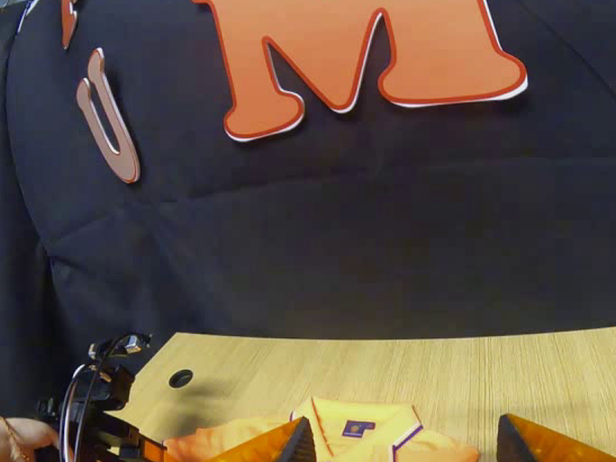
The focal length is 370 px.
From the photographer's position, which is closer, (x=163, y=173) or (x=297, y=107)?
(x=297, y=107)

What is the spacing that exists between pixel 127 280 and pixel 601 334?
914 millimetres

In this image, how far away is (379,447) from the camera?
0.338 meters

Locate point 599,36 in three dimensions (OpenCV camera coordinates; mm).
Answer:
(263, -242, 219)

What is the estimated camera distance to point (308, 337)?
630 mm

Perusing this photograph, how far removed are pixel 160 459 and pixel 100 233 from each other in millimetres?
532

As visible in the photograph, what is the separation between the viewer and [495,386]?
0.377 meters

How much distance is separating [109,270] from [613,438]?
3.166ft

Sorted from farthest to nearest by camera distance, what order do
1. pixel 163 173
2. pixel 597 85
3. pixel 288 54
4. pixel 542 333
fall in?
1. pixel 163 173
2. pixel 542 333
3. pixel 288 54
4. pixel 597 85

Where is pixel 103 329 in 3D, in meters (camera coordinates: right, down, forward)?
(-0.550, 0.258, 0.799)

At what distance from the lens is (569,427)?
10.39 inches

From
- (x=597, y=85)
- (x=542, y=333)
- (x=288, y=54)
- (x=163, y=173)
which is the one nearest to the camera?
(x=597, y=85)

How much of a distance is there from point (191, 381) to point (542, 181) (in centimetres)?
65.7

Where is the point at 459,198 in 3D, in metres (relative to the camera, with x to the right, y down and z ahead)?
(0.170, -0.046, 0.385)

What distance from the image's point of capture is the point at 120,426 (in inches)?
12.92

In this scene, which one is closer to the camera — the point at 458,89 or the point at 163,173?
the point at 458,89

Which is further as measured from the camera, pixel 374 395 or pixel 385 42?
pixel 374 395

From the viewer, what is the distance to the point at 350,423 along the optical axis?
1.305 ft

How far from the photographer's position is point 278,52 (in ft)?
1.239

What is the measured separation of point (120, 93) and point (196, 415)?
1.960 ft

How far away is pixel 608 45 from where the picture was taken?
0.219 m

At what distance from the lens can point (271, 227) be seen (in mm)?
520

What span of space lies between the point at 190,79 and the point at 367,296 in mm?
440
